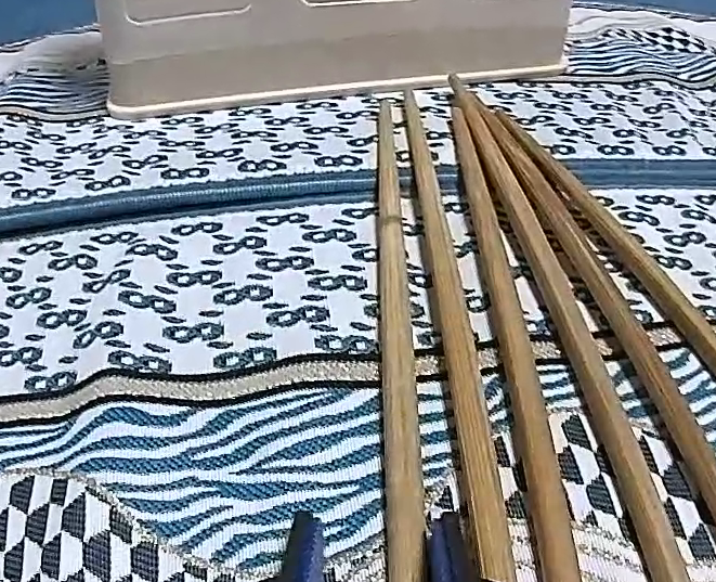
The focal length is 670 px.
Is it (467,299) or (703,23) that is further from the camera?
(703,23)

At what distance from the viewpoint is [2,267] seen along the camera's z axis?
181 mm

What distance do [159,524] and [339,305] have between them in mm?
71

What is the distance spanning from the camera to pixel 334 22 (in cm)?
23.0

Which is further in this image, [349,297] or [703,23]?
[703,23]

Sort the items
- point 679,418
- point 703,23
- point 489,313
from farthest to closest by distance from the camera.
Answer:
point 703,23 → point 489,313 → point 679,418

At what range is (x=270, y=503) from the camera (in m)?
0.131

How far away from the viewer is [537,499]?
0.424ft

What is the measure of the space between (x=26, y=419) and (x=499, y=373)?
0.114 m

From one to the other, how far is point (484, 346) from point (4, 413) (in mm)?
120

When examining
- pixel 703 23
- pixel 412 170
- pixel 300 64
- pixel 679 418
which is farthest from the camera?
pixel 703 23

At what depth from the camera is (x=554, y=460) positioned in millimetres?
135

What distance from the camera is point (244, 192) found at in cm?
20.1

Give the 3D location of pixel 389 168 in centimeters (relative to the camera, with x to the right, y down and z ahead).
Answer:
(1.0, -3.8, 20.7)

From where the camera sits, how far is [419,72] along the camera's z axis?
25.2 centimetres

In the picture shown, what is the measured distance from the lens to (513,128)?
228 mm

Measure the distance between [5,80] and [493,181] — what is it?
0.721 ft

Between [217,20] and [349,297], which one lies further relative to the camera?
[217,20]

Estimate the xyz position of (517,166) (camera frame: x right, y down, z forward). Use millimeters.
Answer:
(51, -41, 210)

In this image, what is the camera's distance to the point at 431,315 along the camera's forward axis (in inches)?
6.63

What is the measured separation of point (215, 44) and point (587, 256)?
0.148 metres

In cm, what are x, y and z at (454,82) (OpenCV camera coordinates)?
(3.6, -8.1, 24.8)

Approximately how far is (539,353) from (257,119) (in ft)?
0.442
